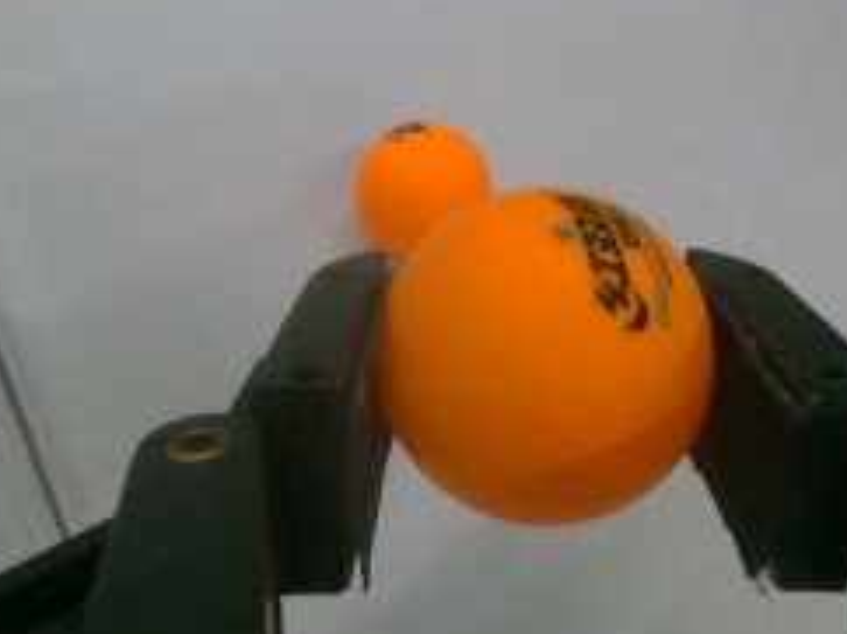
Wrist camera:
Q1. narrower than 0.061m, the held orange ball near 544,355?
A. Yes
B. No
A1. A.

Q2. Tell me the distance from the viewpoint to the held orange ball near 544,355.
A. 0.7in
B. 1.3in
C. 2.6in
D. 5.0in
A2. C.

